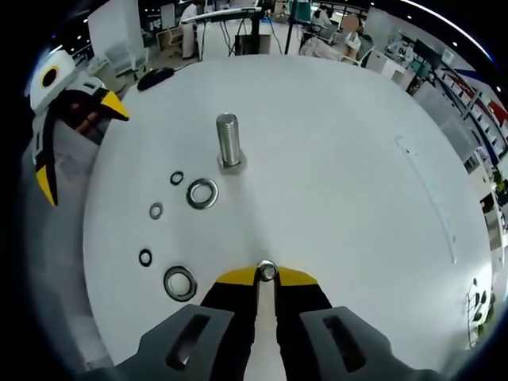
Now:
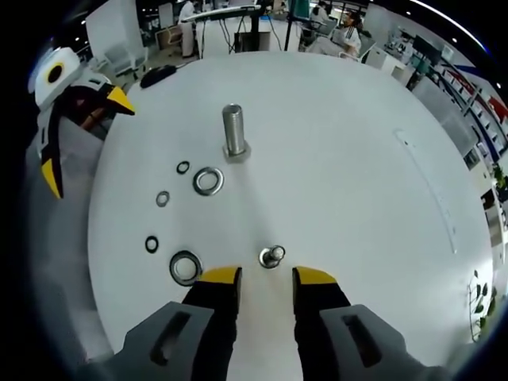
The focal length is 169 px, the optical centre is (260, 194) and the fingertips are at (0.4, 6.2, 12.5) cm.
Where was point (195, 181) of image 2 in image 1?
[189, 193]
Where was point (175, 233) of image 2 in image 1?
[169, 247]
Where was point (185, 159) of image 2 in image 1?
[179, 169]
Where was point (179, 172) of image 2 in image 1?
[173, 183]
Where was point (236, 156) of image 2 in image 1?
[231, 168]
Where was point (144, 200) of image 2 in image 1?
[138, 211]
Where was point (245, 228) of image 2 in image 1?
[240, 243]
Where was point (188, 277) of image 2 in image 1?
[183, 292]
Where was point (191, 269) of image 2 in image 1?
[185, 285]
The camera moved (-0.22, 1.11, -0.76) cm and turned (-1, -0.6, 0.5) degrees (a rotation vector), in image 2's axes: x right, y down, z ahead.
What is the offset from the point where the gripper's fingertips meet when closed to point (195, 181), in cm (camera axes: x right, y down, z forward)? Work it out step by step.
Match in image 1: (189, 193)
Lens distortion: small
With the camera's turn undone = (189, 193) rotated by (1, 0.6, -0.5) degrees = (191, 191)
Shift in y = 191 - 181 = 10 px
Pixels from centre = 191 - 194 = -3 px
Depth = (focal length * move down - pixels from centre * move ahead) / shift = (169 * 1.11 - (-3) * (-0.76)) / 10 = (187.59 - 2.28) / 10 = 185.31 / 10 = 18.5 cm
Right of the camera: about -7.5 cm
Down from the camera: about -1.5 cm
Offset = (right, down, depth) - fingertips = (-7.5, -1.5, 18.5) - (0.4, 6.2, 12.5) = (-7.9, -7.7, 6.0) cm
If I closed now, would that point be between the fingertips? no
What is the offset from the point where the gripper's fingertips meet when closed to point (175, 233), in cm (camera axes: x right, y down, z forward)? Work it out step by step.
Match in image 1: (169, 247)
Lens distortion: too large to triangulate
Estimated depth: about 15.2 cm
Right of the camera: about -8.5 cm
Down from the camera: about 4.0 cm
Offset = (right, down, depth) - fingertips = (-8.5, 4.0, 15.2) - (0.4, 6.2, 12.5) = (-8.9, -2.2, 2.7) cm
If I closed now, would that point be between the fingertips? no
